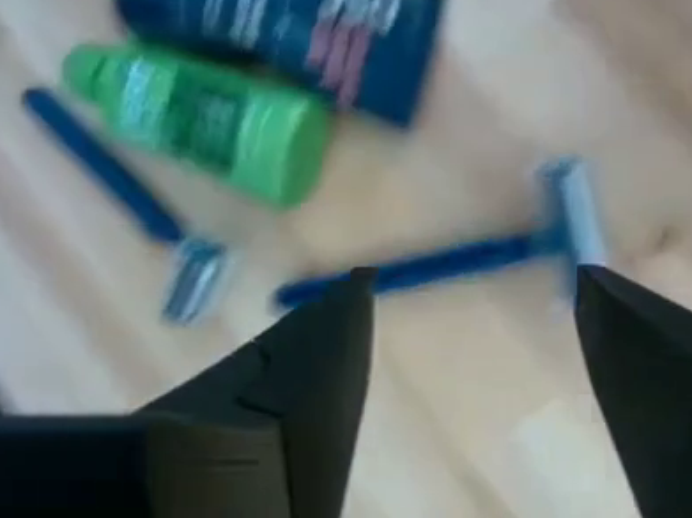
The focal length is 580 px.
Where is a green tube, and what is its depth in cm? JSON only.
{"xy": [206, 115], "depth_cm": 17.8}
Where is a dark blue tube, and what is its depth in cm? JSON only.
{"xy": [285, 13], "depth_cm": 17.2}
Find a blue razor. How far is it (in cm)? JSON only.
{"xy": [445, 253], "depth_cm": 18.5}
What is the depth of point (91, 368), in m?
0.251
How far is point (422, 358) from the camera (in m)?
0.195
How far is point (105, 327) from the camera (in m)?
0.244
